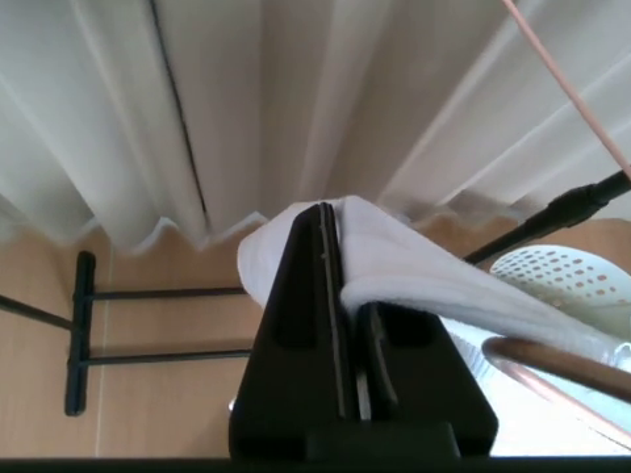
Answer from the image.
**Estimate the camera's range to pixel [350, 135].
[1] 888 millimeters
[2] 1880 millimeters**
[1] 888 millimeters

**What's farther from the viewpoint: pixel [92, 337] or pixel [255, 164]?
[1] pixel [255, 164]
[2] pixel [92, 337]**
[2] pixel [92, 337]

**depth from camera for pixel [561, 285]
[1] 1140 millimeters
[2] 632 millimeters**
[1] 1140 millimeters

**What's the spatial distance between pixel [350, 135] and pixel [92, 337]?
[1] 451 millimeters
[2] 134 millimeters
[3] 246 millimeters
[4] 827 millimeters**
[4] 827 millimeters

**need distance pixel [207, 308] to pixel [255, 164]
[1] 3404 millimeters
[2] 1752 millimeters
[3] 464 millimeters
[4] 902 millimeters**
[3] 464 millimeters

